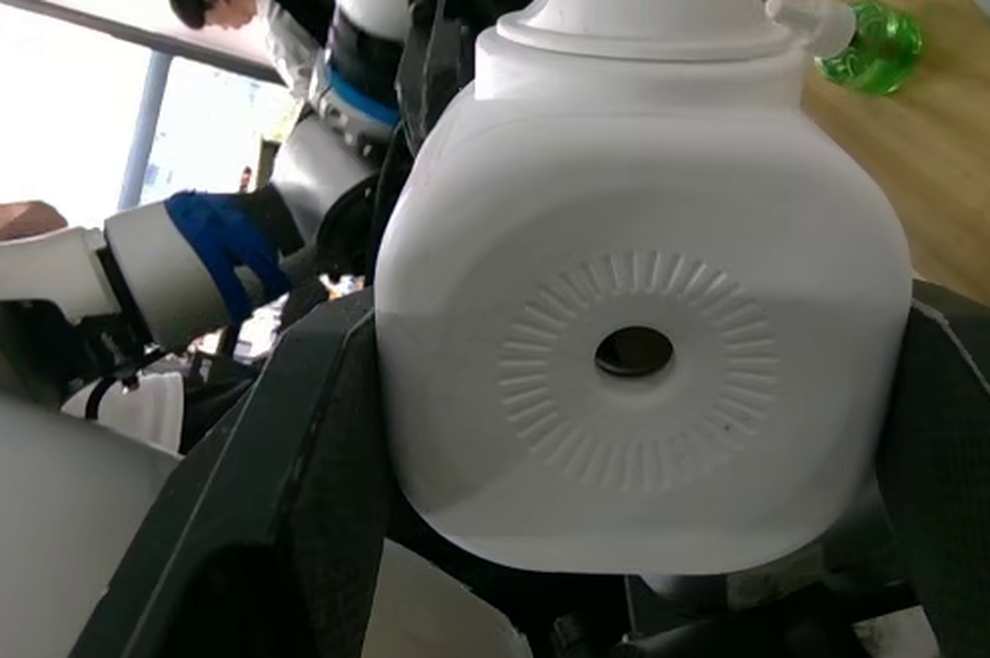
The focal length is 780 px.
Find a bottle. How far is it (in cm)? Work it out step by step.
Position in the image: (865, 42)
Edges: (826, 76), (854, 3)
Size in the image = √((854 - 826)² + (76 - 3)²) = 78 px
Physical size ≈ 3.8 cm
Distance from the camera = focal length · physical size / size in the image = 780 · 3.8 / 78 = 38.0 cm
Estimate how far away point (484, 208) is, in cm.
7.4
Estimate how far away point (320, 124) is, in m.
0.348
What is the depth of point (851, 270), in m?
0.077
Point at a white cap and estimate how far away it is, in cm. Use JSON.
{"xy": [821, 18], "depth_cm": 35.9}
